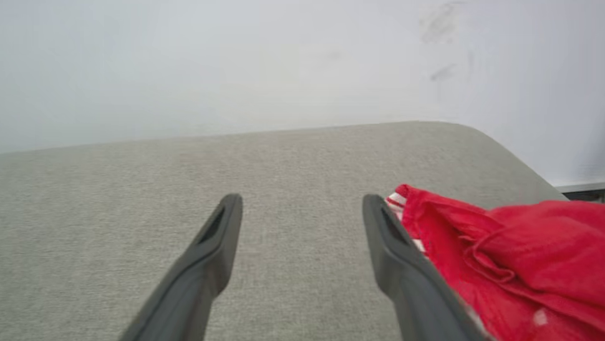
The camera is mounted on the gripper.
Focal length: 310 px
Query: Report the point-to-point distance between the spot at pixel <144, 0> and the spot at pixel <82, 278>. Give it in centimeters. Digits only.
Result: 46.0
Query: depth from camera for the spot at pixel <274, 311>
Give it in centimeters. Digits only.
Result: 20.2
Query: I need to know which is nearer the camera, the spot at pixel <561, 226> or the spot at pixel <297, 135>.
Result: spot at pixel <561, 226>
Query: Let me know the depth of the spot at pixel <82, 278>. Give it in centimeters. Digits only.
Result: 22.4
